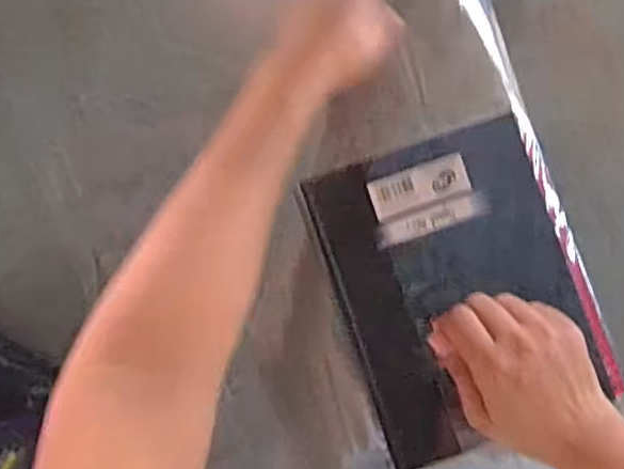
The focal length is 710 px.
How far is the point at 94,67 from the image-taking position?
0.596m

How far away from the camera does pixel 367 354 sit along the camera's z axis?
454 mm

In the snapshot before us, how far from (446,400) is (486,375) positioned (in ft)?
0.193

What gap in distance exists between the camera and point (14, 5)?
616mm

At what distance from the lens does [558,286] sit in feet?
1.407

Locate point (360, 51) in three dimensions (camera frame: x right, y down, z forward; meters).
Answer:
(0.034, -0.113, 0.449)

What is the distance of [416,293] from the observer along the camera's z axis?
45.2 cm

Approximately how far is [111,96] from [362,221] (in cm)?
23.8

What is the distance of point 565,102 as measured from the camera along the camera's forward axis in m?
0.496

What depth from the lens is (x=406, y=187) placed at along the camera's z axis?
1.509 ft

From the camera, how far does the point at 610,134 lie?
488mm

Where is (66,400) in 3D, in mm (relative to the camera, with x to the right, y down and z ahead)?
(-103, 74, 344)

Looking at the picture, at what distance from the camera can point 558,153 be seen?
0.497 m

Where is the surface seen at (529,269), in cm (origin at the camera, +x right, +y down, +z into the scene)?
(14.0, 2.3, 43.5)
